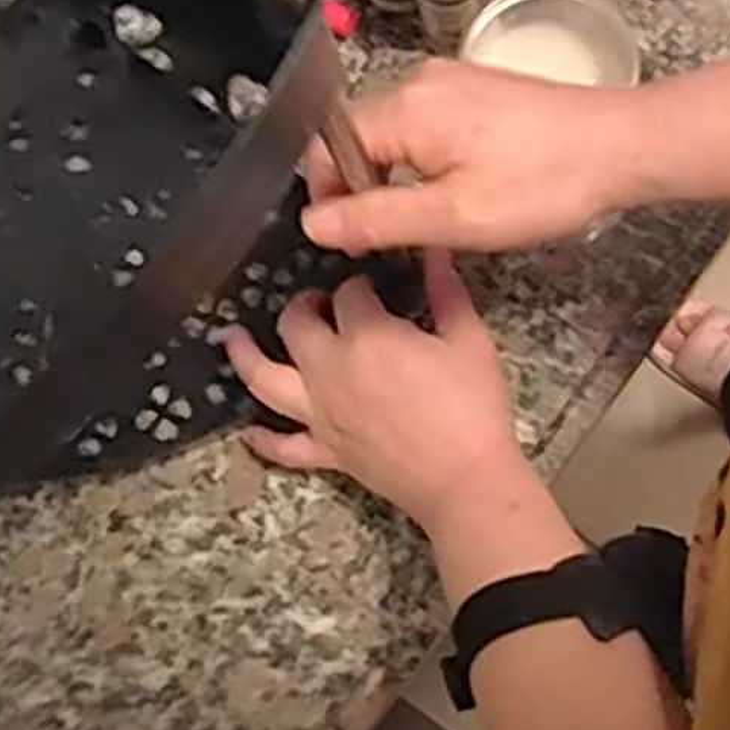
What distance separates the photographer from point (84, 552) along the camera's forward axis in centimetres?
57.6

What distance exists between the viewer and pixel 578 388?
0.55m

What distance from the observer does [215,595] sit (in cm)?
56.0

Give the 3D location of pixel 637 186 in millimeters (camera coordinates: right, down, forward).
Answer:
(94, -62, 365)

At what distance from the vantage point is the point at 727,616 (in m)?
0.37

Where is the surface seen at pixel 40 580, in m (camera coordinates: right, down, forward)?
(-0.156, 0.104, 0.576)

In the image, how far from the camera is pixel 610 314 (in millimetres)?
556

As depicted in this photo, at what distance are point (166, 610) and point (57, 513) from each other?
2.98 inches

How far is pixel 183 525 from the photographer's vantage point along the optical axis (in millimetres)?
569

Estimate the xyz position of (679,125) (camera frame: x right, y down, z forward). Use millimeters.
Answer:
(109, -83, 363)

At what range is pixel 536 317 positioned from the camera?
56.1cm

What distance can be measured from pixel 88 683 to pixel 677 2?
0.47 meters

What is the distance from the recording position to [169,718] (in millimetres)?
551

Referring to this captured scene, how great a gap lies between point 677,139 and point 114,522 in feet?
1.15

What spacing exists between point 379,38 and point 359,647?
0.33 metres

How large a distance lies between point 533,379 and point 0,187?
314 millimetres

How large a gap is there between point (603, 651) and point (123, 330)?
0.722 ft

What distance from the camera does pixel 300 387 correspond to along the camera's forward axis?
1.676 feet
